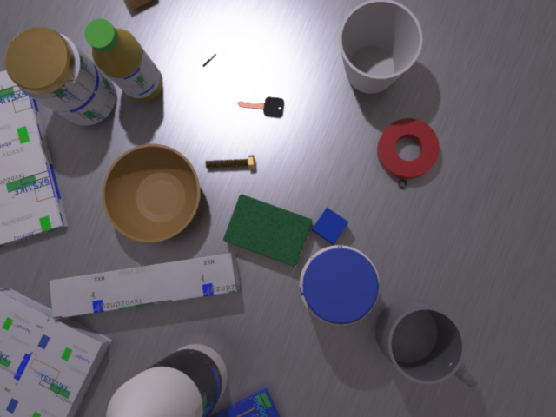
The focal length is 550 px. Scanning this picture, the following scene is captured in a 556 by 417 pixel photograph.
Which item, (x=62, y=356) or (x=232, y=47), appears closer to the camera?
(x=62, y=356)

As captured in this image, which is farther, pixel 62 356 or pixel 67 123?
pixel 67 123

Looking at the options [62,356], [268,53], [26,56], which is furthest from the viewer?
[268,53]

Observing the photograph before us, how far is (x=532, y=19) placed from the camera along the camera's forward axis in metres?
0.670

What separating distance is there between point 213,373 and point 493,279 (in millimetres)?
337

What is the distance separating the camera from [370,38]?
0.658 metres

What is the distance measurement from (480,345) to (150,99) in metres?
0.492

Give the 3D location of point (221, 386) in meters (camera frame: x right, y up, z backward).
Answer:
(-0.062, -0.195, -0.604)

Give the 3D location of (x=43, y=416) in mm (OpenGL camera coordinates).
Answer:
(-264, -234, -619)

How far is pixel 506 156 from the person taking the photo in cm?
65.4

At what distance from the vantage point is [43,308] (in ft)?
2.155

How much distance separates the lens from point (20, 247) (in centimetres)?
67.5

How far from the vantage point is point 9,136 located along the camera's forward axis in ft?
2.210

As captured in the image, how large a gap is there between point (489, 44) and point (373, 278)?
33.9 cm

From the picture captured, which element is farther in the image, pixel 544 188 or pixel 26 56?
pixel 544 188

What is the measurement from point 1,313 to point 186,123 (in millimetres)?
309

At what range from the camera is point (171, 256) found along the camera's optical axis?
0.663 metres

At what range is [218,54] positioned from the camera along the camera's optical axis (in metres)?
0.687

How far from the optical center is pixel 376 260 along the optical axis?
64.9 cm

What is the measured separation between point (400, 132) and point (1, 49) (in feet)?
1.689

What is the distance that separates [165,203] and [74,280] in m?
0.136

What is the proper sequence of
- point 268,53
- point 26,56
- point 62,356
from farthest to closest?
point 268,53
point 62,356
point 26,56

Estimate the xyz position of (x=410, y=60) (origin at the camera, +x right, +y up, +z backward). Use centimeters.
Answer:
(14.4, 16.1, -59.6)
